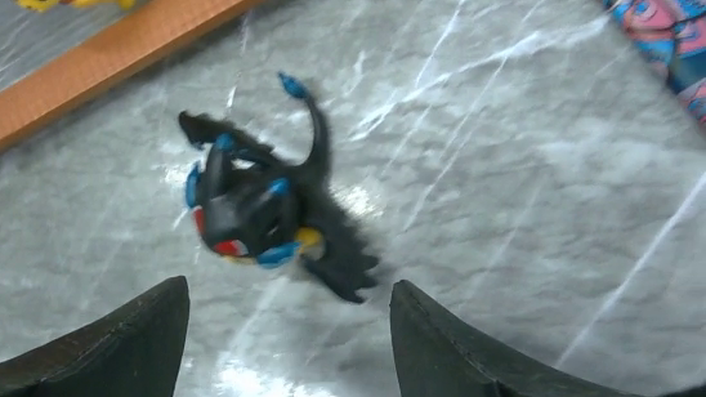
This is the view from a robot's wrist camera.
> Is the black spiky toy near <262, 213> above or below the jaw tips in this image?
above
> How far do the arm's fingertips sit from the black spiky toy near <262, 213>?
roughly 25 millimeters
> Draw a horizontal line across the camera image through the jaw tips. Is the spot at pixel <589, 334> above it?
no
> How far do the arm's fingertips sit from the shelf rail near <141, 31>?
roughly 132 millimeters
